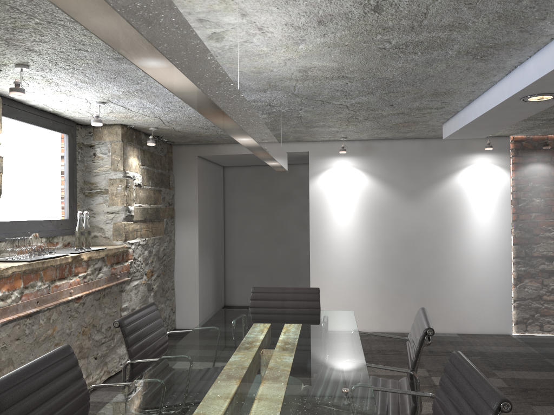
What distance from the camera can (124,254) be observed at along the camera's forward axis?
165 inches

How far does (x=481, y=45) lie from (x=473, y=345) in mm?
3420

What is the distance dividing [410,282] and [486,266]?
83cm

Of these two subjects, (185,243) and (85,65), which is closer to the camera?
(85,65)

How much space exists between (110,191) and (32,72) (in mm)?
1713

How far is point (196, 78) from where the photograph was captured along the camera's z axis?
101cm

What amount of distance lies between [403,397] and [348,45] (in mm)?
1734

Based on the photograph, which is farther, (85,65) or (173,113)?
(173,113)

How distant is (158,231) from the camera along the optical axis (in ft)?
16.6

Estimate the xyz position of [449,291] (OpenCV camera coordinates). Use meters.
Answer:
(1.89, 0.92, 5.26)

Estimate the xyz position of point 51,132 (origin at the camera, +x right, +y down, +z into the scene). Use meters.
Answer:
(-1.79, -0.60, 3.82)

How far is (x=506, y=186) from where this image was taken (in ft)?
17.0

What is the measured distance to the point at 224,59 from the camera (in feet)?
8.14

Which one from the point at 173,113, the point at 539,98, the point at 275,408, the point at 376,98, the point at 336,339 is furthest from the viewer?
the point at 173,113

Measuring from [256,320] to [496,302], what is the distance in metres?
3.45

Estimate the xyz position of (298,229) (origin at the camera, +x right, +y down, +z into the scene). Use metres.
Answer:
(0.30, 0.32, 6.81)

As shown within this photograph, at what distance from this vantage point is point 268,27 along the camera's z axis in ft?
6.77

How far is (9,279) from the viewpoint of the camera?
269 centimetres

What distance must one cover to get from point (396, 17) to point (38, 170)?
9.47ft

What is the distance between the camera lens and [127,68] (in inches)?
103

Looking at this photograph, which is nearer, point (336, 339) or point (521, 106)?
point (336, 339)

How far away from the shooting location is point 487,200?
5220mm

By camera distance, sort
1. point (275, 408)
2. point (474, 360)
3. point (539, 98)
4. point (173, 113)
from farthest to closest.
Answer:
point (474, 360), point (173, 113), point (539, 98), point (275, 408)
